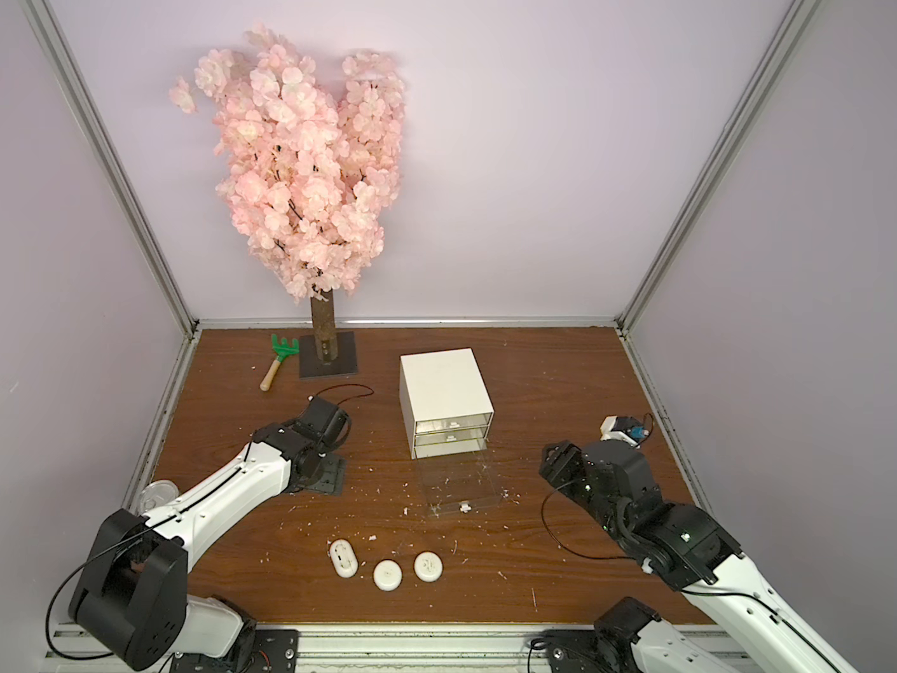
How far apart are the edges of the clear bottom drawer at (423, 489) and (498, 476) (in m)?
0.160
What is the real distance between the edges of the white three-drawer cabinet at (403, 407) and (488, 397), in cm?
17.0
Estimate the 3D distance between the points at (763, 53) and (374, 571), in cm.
111.2
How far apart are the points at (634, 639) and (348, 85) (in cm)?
92.5
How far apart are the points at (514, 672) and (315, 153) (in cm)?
86.1
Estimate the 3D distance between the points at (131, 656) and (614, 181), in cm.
108.8
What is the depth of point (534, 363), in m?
1.152
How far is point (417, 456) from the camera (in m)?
0.949
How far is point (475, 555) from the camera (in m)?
0.853
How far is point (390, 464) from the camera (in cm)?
97.3
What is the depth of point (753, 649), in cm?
45.2
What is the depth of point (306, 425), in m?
0.690
